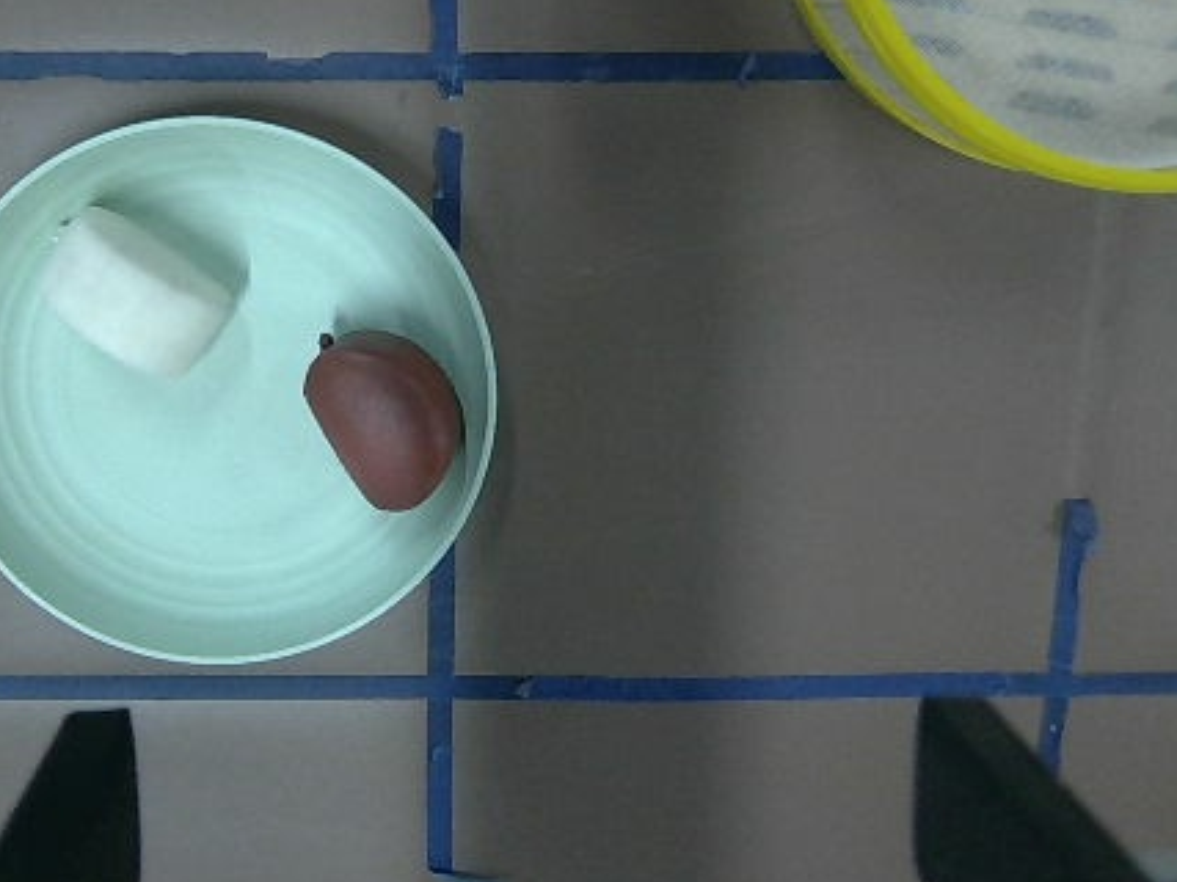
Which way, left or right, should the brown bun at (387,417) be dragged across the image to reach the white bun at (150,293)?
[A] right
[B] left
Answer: B
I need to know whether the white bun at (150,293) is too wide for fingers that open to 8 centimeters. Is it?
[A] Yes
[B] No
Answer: B
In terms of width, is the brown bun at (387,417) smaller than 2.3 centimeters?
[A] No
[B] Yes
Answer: A
